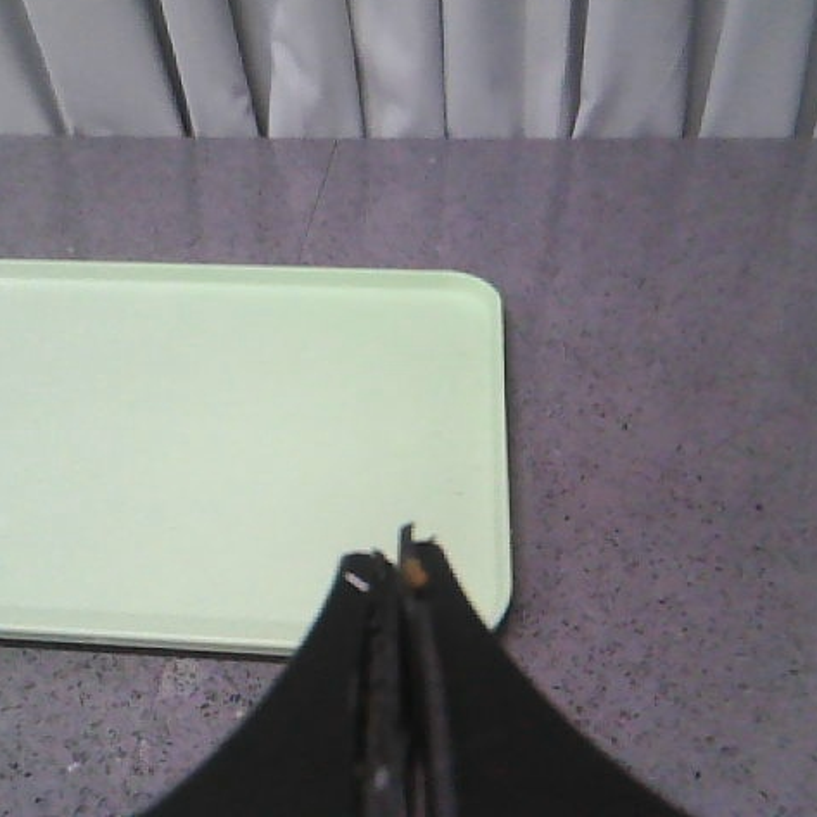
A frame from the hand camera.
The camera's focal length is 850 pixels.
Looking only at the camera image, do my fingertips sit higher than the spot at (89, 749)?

Yep.

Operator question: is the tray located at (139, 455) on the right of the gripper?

Nope.

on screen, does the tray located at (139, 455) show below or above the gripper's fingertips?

Above.

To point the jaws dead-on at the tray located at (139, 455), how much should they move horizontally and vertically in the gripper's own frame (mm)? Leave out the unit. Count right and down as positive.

-118, 102

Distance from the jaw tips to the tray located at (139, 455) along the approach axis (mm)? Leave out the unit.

266

